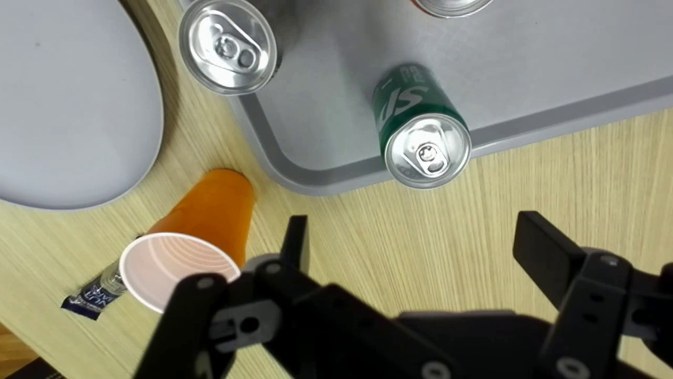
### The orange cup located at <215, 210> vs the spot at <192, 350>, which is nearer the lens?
I'd say the spot at <192, 350>.

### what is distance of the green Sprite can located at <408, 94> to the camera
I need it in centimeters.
Roughly 25.5 centimeters.

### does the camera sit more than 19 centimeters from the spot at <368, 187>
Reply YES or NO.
YES

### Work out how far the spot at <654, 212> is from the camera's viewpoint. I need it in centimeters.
Somewhere near 39.0 centimeters.

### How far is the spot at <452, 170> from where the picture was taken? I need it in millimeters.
Somewhere near 248 millimeters.

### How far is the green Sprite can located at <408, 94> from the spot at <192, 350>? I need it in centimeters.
I'd say 21.2 centimeters.

